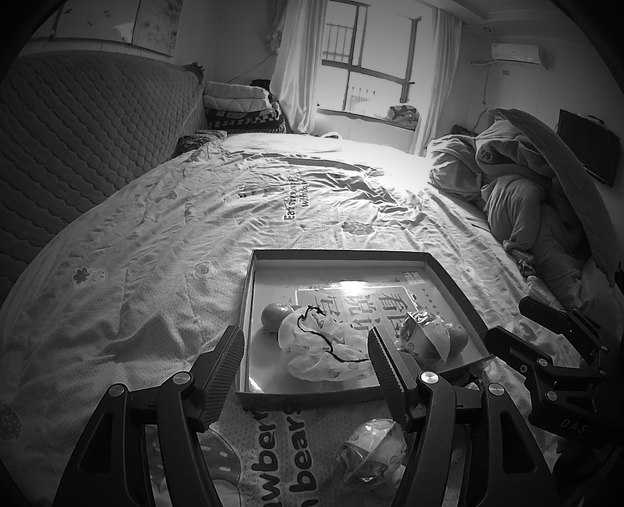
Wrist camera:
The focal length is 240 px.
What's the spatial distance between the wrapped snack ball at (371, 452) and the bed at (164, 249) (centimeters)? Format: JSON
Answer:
{"result_cm": 39.8}
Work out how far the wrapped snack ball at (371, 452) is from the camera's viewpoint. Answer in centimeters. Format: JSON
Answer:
{"result_cm": 12.5}
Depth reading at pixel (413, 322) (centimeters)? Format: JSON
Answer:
{"result_cm": 23.5}
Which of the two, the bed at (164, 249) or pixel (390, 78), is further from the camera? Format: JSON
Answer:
{"result": "pixel (390, 78)"}
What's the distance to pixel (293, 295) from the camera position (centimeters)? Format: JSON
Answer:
{"result_cm": 32.3}
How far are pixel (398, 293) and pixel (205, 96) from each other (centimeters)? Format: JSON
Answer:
{"result_cm": 187.1}
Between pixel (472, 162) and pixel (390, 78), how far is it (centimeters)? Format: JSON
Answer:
{"result_cm": 297.5}
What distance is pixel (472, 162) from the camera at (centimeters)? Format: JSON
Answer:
{"result_cm": 76.1}
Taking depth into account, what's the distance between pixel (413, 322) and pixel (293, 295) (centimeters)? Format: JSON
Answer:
{"result_cm": 15.9}
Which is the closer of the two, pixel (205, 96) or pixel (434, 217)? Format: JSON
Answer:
{"result": "pixel (434, 217)"}
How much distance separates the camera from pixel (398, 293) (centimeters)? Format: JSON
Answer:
{"result_cm": 34.0}
